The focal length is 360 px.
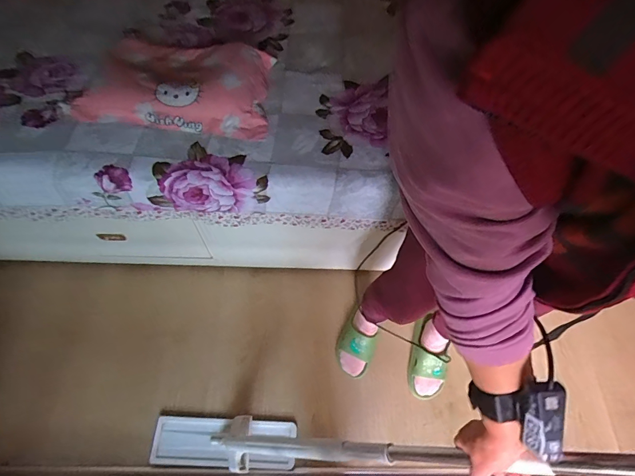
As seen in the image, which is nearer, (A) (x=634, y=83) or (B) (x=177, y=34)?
(A) (x=634, y=83)

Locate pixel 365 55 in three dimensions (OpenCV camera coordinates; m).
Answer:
(0.134, -0.511, 1.019)

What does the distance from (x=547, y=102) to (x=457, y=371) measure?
3.726ft

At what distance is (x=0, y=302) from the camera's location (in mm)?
1080

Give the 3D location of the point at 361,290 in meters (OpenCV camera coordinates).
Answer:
(0.145, 0.176, 1.207)

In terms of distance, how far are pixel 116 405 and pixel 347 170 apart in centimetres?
87.8

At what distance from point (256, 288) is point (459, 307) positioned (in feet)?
2.954

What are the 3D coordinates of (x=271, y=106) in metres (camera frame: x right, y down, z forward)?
(-0.116, -0.332, 0.915)

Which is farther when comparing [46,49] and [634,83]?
[46,49]

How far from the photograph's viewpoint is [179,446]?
984 millimetres

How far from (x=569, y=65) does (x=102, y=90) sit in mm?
1042

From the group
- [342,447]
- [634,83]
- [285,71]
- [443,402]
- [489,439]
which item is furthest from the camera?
[443,402]

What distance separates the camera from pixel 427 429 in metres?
1.059

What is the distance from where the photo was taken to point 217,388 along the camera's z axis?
3.403 feet

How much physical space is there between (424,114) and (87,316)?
1.163 m

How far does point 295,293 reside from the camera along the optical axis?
117.6 centimetres

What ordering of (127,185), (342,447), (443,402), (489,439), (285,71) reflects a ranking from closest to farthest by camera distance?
(489,439)
(342,447)
(127,185)
(285,71)
(443,402)

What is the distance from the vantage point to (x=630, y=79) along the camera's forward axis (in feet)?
0.388

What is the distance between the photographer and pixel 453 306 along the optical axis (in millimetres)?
346

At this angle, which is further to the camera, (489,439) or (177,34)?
(177,34)

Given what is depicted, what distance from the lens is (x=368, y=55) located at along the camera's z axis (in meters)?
1.022

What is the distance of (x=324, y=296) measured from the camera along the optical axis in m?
1.195

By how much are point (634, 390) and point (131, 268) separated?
1546mm
